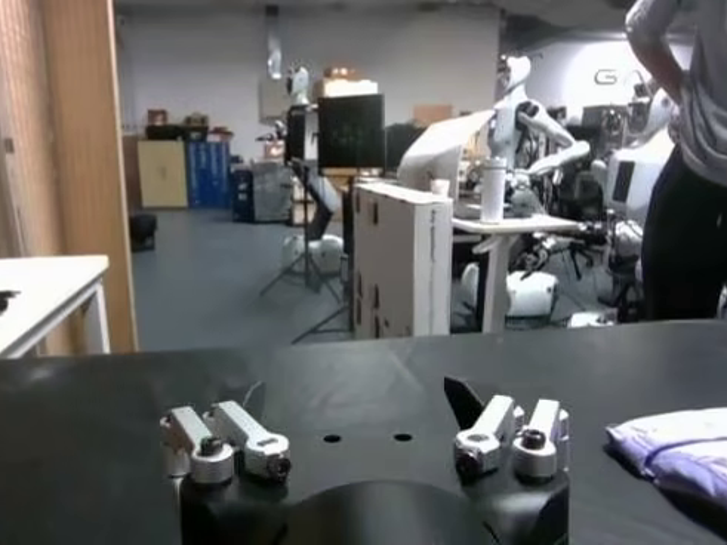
1. How far back from the lens is the spot at (267, 76)?
(A) 4.3 m
(B) 6.8 m
(B)
2. Tell me which of the spot at (718, 442) and the spot at (363, 323) is more distant from the lens.
(A) the spot at (363, 323)
(B) the spot at (718, 442)
(A)
3. Work out how far the spot at (393, 64) is from the camera's viewpoint.
(A) 3.3 m
(B) 6.7 m
(B)
4. Estimate the distance between the camera and the spot at (36, 145).
(A) 1.8 m
(B) 0.8 m
(A)
5. Looking at this photo, what's the depth of the spot at (698, 193)?
(A) 1.2 m
(B) 1.9 m
(A)
6. How far away from the viewer does the spot at (142, 184) sit?
(A) 7.0 m
(B) 3.3 m
(A)
7. How much is the distance from the spot at (698, 193) to the spot at (363, 323)?
(A) 1.2 m
(B) 2.5 m
(A)
